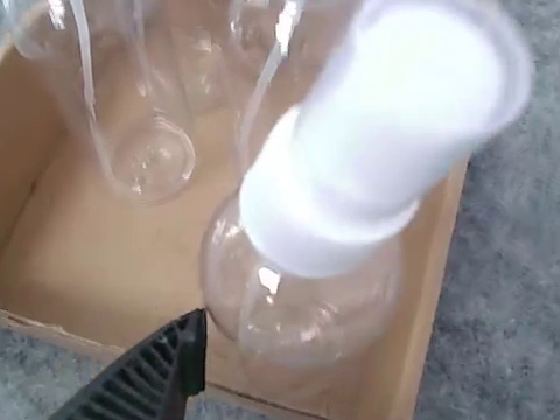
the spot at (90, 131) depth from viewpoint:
227 millimetres
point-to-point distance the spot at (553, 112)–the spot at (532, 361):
115 millimetres
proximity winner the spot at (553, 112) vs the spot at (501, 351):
The spot at (501, 351)
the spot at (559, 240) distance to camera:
212 millimetres
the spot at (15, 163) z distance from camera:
202 millimetres
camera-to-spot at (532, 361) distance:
190 millimetres
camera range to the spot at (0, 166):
195 millimetres
